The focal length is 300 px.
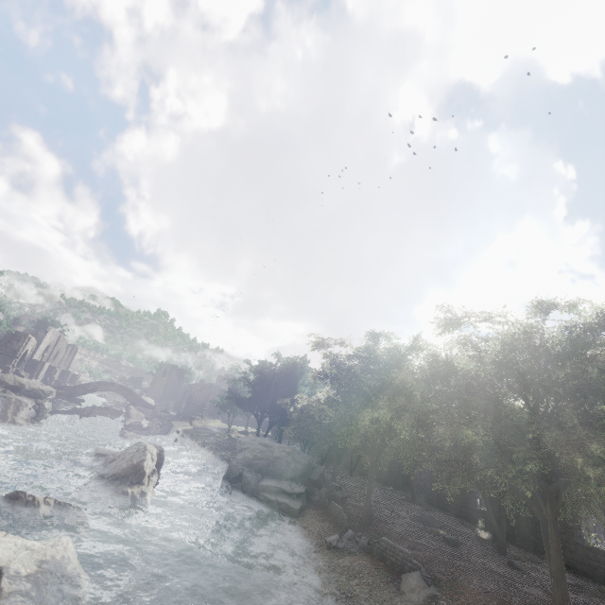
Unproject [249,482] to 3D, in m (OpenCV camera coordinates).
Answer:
(-3.87, 13.03, 21.89)

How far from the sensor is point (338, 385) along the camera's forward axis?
22016 mm

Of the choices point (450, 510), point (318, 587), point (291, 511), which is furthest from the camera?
point (450, 510)

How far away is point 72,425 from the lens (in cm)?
3556

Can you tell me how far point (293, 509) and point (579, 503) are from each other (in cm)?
1496

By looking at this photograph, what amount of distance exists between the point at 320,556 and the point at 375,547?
8.92 ft

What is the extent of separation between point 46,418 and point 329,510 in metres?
37.7

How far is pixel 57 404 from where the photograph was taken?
153 ft

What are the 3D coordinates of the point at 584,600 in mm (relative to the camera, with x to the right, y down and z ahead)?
(13067, 13811, 14008)

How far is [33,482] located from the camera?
60.5ft

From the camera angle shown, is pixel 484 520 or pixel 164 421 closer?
pixel 484 520

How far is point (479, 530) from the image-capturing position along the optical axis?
23.2 meters

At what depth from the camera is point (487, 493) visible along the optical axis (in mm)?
18031

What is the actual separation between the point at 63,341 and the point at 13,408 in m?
45.8

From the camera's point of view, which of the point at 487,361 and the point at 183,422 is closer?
the point at 487,361

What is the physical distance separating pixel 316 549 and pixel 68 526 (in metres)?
11.6

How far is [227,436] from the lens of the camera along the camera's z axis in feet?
138

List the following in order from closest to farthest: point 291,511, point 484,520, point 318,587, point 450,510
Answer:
point 318,587, point 291,511, point 484,520, point 450,510

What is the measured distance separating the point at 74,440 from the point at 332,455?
108ft

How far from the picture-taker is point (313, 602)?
11.4 m

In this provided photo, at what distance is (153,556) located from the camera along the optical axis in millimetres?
13969

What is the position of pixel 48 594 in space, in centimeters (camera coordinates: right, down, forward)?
(-720, 828, 859)
